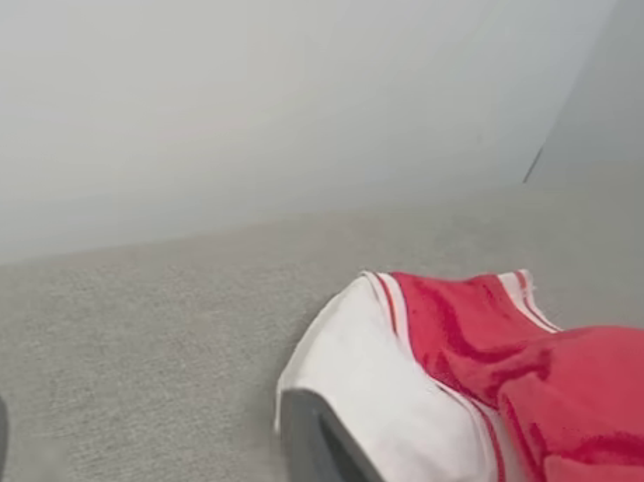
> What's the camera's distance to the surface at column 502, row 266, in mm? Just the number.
466
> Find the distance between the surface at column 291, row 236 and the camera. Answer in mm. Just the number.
444
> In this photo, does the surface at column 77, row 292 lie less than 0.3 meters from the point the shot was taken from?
nope
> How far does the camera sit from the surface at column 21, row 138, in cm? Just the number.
46.5
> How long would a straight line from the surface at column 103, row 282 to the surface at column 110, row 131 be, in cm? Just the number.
17.6
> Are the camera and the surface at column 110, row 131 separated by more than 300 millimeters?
yep
